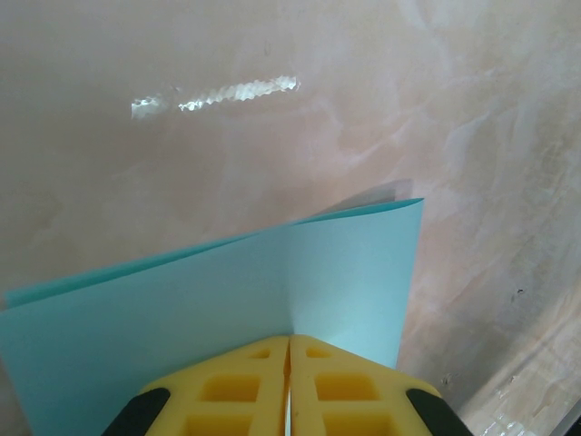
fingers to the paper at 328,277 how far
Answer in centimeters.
2.3 centimetres.
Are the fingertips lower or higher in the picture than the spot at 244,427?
Higher.
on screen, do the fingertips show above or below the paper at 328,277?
Below.
